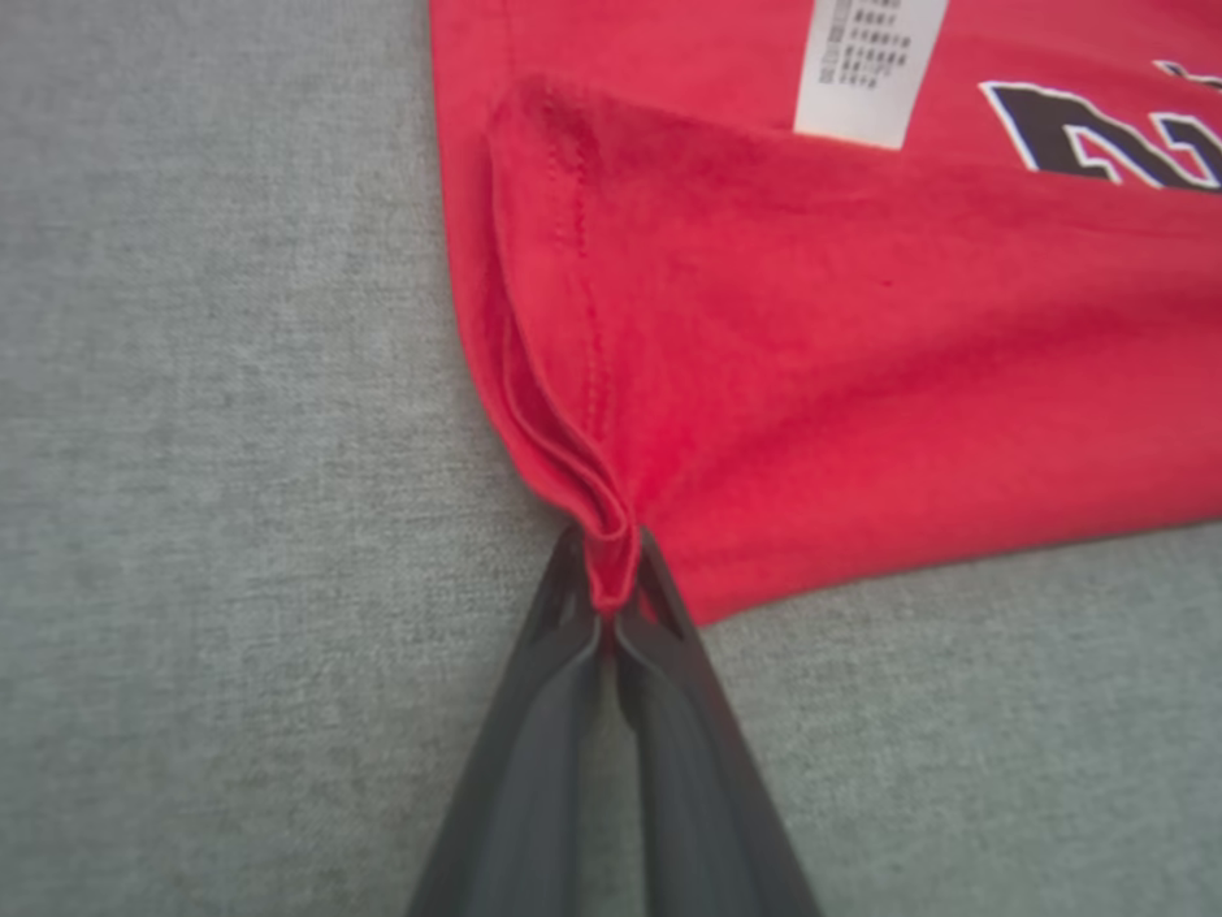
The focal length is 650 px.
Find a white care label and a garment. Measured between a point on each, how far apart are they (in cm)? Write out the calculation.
White care label: at (870, 43), depth ≈ 11.3 cm
Garment: at (853, 359), depth ≈ 11.3 cm
Difference in the image plane ≈ 5.7 cm
Depth difference = 11.3 - 11.3 = 0.0 cm
Total distance = √(difference in the image plane² + depth difference²) = √(5.7² + 0.0²) = 5.7 cm
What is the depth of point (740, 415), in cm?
10.6
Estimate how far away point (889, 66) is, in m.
0.116
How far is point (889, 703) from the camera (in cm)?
10.1
